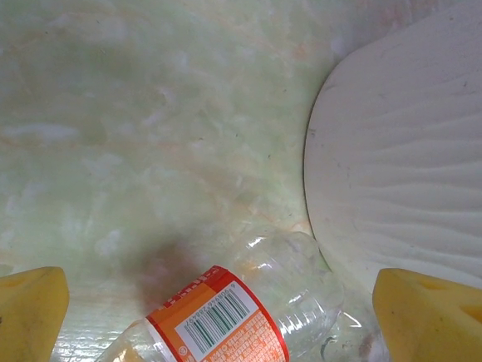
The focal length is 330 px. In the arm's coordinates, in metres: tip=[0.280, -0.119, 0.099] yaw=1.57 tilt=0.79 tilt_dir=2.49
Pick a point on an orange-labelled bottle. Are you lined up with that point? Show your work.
Orange-labelled bottle: pixel (216, 321)
Going straight down, the gripper lands at: (133, 231)
Offset right in the image ≈ 0.021 m
Offset up in the image ≈ -0.033 m
Image right, in the arm's axes = (cos(yaw), sin(yaw)) = (cos(1.57), sin(1.57)) = (0.001, 1.000)
Image up, in the arm's axes = (-sin(yaw), cos(yaw)) = (-1.000, 0.001)
Move = offset right · image right + offset up · image up = 0.021 · (0.001, 1.000) + (-0.033) · (-1.000, 0.001) = (0.033, 0.021) m
New position = tip + move = (0.280, -0.119) + (0.033, 0.021) = (0.313, -0.098) m
Distance to move = √(0.033² + 0.021²) = 0.039 m
Lined up (within 0.02 m)? 0.039 ≥ 0.02, so no
